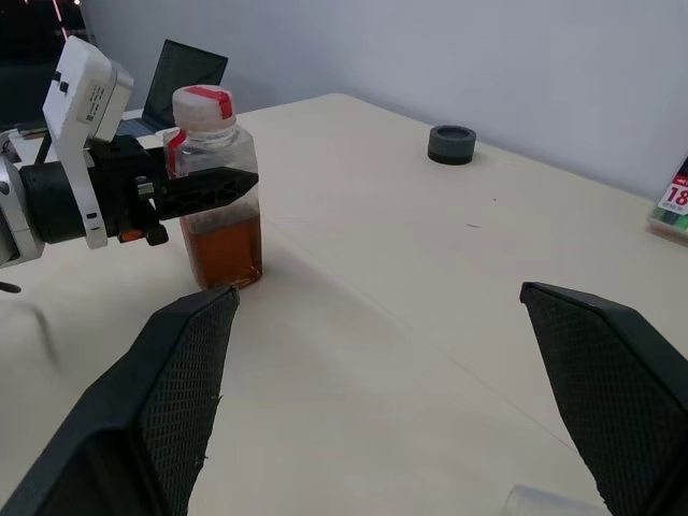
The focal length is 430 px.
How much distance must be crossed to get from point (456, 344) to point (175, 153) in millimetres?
233

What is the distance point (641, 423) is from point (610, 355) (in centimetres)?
1.1

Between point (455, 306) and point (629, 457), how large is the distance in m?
0.28

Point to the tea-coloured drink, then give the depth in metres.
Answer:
[223, 245], 0.321 metres

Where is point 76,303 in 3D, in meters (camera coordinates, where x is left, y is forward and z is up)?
(0.210, 0.334, -0.036)

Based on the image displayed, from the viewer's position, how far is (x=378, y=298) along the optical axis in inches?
13.64

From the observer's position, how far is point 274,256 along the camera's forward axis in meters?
0.39

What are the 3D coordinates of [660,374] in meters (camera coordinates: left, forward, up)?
(-0.048, 0.062, -0.017)

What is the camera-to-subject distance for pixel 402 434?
0.25m

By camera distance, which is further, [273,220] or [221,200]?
[273,220]

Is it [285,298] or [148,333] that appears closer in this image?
[148,333]

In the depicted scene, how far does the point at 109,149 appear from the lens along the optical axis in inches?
9.74

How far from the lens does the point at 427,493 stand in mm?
218

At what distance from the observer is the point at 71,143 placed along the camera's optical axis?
8.81 inches

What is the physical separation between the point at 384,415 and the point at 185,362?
20.9 centimetres

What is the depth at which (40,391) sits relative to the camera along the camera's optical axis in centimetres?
26.8

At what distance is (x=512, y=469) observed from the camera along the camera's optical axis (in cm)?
22.8

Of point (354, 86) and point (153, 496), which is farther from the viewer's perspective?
point (354, 86)
